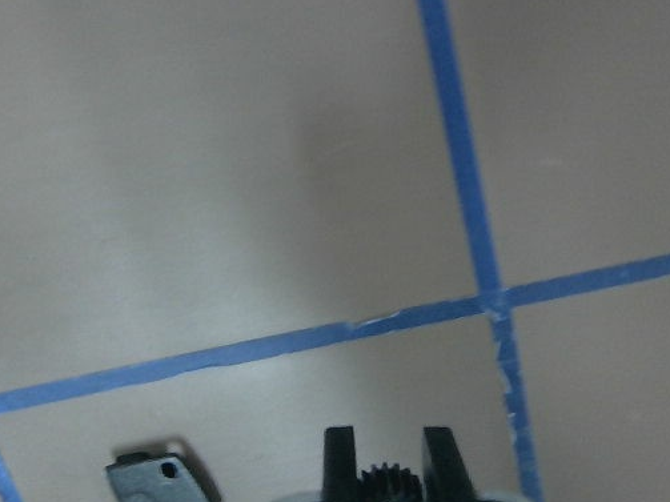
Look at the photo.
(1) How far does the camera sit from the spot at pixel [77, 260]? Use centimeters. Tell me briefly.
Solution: Depth: 25.3 cm.
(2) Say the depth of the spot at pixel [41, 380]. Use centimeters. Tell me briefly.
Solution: Estimated at 27.1 cm.
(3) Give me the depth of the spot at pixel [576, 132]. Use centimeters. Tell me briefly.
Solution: I'd say 23.9 cm.
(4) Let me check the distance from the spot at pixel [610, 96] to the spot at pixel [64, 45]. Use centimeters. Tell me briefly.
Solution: I get 20.5 cm.
